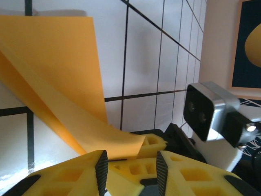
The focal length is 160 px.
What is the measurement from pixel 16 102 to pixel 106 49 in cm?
8.7

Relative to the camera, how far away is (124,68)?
17.8cm

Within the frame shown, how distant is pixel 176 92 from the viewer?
1.184 ft

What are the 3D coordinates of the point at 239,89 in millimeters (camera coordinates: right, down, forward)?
(414, -37, 600)

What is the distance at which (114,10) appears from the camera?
0.497ft

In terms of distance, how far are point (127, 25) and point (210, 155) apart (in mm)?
155

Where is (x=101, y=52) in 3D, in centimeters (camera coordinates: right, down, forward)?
(-2.5, -4.2, 14.4)

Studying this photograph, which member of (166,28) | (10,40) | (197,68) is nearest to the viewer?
(10,40)

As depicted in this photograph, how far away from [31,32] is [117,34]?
0.086m

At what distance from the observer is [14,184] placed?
95 millimetres

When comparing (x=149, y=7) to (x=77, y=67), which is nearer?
(x=77, y=67)

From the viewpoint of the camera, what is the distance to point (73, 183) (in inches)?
2.35

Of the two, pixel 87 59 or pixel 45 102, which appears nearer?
pixel 45 102

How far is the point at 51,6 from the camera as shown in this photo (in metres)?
0.101

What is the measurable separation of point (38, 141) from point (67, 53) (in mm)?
63

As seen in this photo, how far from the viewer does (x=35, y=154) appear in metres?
0.103

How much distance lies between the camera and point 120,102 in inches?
7.06

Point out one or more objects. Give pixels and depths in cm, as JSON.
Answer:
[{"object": "paper", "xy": [57, 78], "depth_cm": 11.1}]
